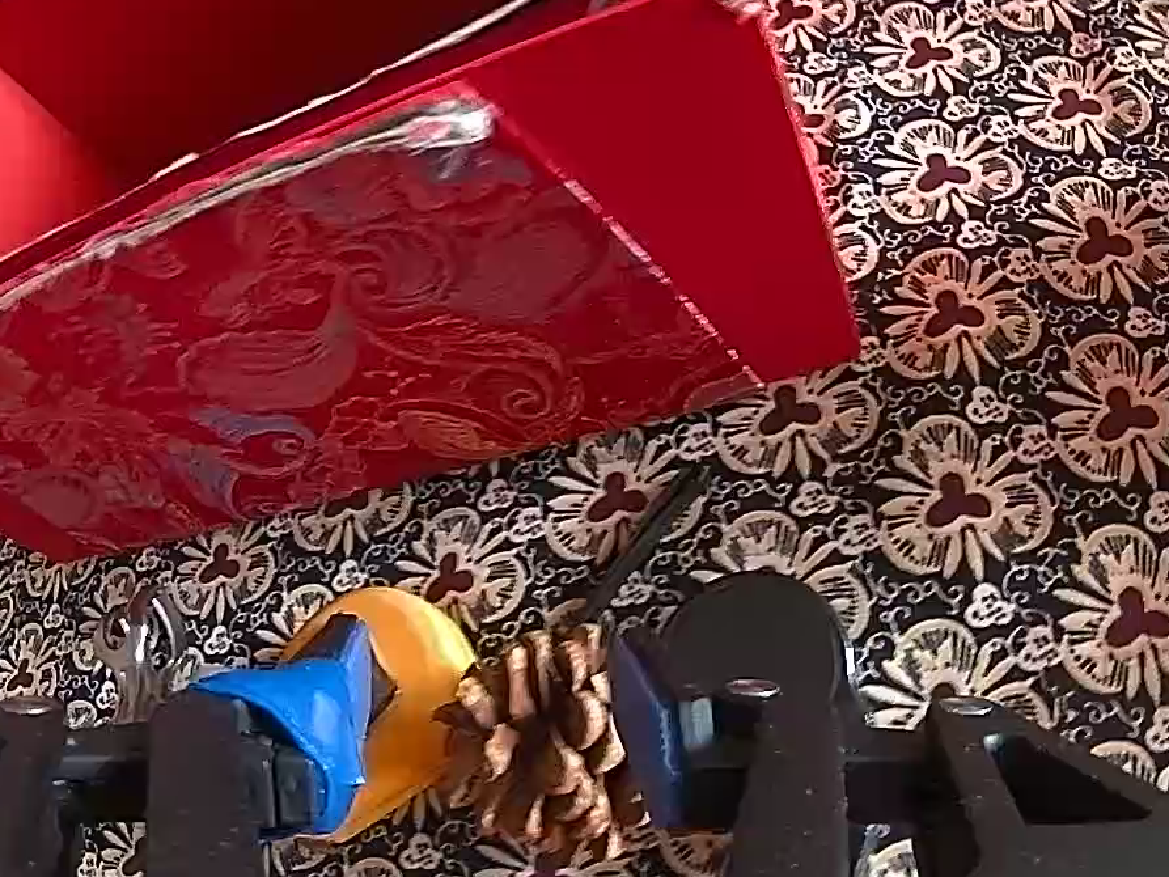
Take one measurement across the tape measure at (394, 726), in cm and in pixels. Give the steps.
Physical size ~ 5.5 cm
Edge pixels: (363, 589), (412, 803)
Size in pixels = sqrt((412 - 363)**2 + (803 - 589)**2) = 220 px
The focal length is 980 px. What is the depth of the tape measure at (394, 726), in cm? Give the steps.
Depth = focal length * physical size / size in pixels = 980 * 5.5 / 220 = 24.5 cm
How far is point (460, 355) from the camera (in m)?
0.222
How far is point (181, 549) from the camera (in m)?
0.307
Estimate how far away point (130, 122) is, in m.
0.359
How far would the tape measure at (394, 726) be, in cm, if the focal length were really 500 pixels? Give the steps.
Depth = focal length * physical size / size in pixels = 500 * 5.5 / 220 = 12.5 cm
